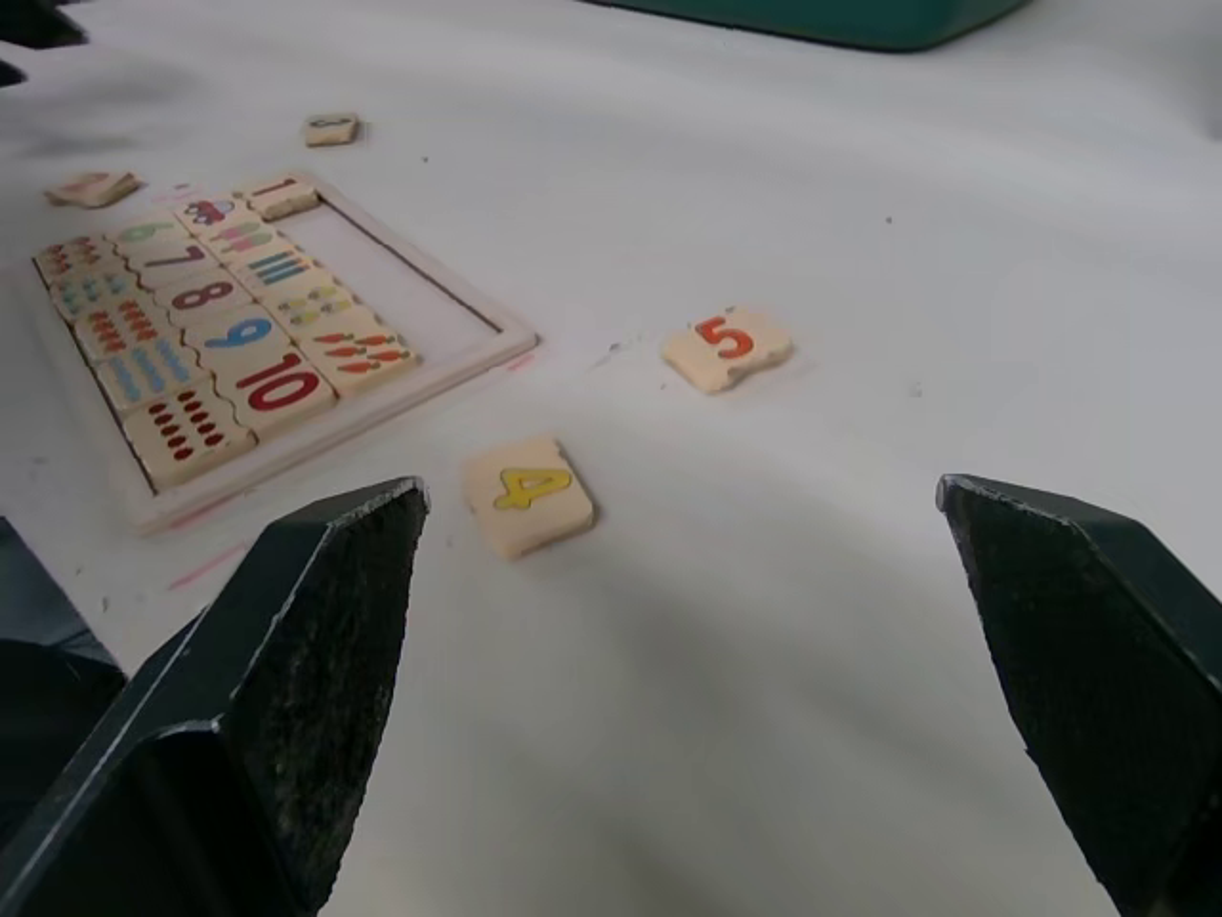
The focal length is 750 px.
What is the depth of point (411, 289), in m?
0.274
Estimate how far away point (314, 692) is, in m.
0.068
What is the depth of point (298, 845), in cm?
6.4
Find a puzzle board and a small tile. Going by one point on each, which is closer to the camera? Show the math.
Puzzle board: pixel (447, 333), depth ≈ 25.3 cm
Small tile: pixel (184, 434), depth ≈ 21.5 cm
Depths: 21.5 < 25.3
Answer: small tile
